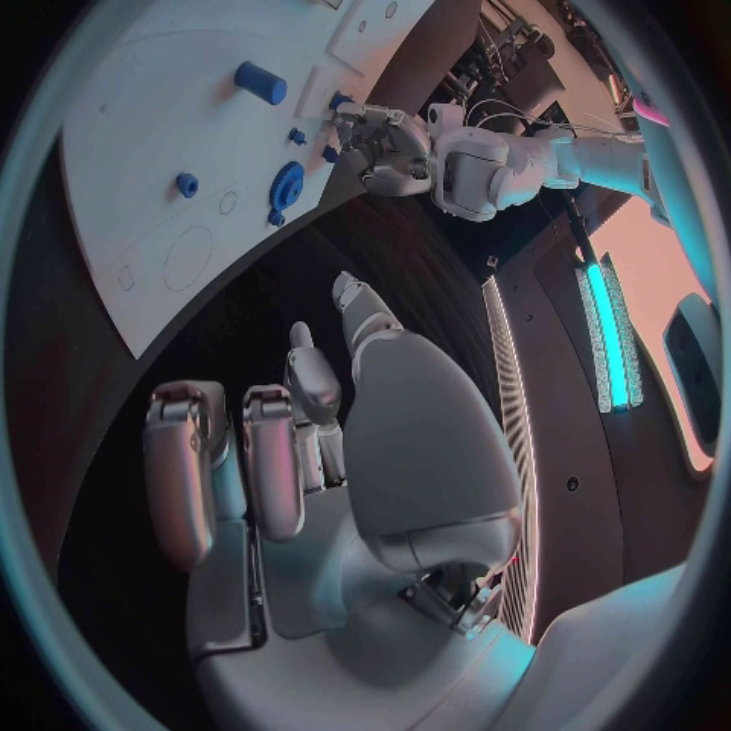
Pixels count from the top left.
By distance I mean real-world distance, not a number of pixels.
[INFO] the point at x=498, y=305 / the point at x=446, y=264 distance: 0.8 m.
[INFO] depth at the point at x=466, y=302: 1.9 m.
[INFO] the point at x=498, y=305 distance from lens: 2.1 m.
